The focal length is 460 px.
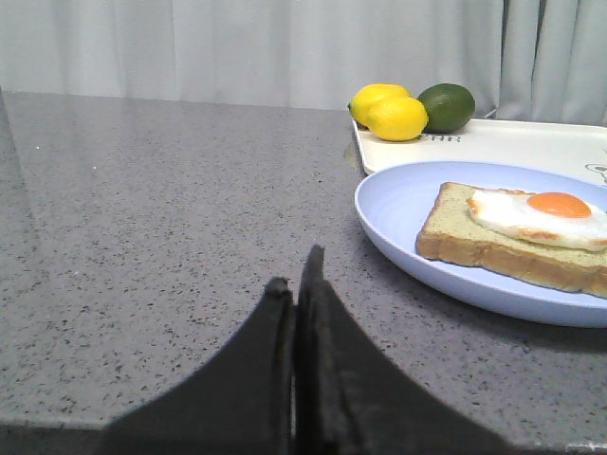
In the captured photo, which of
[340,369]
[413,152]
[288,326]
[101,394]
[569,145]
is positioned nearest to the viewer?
[340,369]

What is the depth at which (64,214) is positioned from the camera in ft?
1.19

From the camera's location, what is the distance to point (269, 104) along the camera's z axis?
776 millimetres

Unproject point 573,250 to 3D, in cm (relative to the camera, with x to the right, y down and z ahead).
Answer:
(16.7, 2.8, 29.1)

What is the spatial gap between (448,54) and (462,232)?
0.52 meters

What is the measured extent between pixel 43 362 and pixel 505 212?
0.28 metres

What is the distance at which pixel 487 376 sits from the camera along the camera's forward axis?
22.2cm

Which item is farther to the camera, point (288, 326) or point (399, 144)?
point (399, 144)

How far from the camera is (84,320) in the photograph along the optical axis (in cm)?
24.7

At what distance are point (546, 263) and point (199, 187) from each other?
288 mm

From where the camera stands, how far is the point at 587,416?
20.3cm

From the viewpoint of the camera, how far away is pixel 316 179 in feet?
1.52

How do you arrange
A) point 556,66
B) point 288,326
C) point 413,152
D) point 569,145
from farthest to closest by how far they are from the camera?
point 556,66
point 569,145
point 413,152
point 288,326

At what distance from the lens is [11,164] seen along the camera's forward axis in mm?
461

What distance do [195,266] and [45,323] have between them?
89 millimetres

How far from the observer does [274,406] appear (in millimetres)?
65

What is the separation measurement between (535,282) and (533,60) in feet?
1.88

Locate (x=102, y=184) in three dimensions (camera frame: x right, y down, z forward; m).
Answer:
(-0.183, -0.020, 0.425)

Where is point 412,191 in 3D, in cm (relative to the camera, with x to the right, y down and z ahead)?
(9.4, -1.3, 40.4)

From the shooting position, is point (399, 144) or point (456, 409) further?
point (399, 144)

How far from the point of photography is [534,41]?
0.73m

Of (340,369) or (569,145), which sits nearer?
(340,369)

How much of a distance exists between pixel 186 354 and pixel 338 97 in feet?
2.01
